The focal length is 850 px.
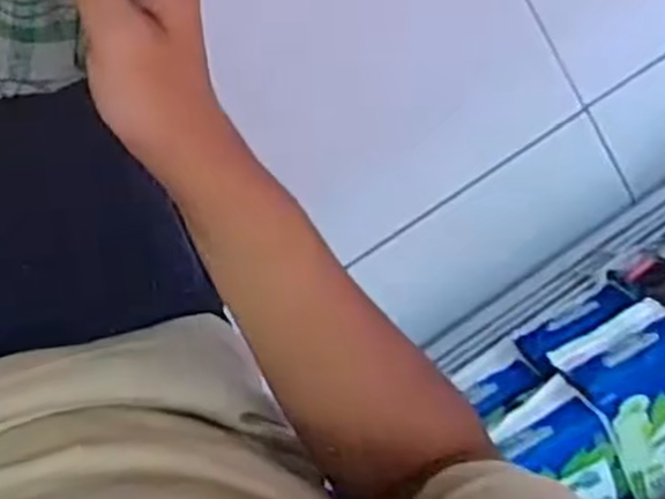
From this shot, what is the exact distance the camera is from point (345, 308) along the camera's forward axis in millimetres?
400

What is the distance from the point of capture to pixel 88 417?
0.415m

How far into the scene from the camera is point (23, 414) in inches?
15.97

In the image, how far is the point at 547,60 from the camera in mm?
1168

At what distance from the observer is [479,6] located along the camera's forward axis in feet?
3.860

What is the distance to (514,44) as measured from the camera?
117.6 cm

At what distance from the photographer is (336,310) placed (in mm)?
397

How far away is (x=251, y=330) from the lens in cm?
41.3

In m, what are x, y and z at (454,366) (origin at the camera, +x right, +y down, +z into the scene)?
(0.115, 0.123, 1.010)

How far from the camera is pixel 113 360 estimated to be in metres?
0.431
